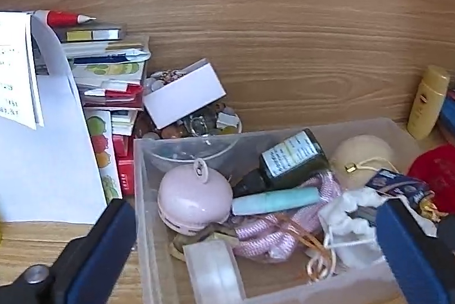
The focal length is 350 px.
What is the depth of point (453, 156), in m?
0.282
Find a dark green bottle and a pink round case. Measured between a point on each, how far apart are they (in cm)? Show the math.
Dark green bottle: at (290, 158), depth ≈ 28.6 cm
Pink round case: at (195, 200), depth ≈ 25.8 cm
Difference in the image plane ≈ 8.1 cm
Depth difference = 28.6 - 25.8 = 2.8 cm
Distance = √(difference in the image plane² + depth difference²) = √(8.1² + 2.8²) = 8.6 cm
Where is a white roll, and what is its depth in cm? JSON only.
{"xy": [214, 273], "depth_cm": 19.2}
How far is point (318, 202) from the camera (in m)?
0.272
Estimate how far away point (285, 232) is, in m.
0.249
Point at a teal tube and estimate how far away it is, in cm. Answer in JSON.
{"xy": [276, 200], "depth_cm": 27.4}
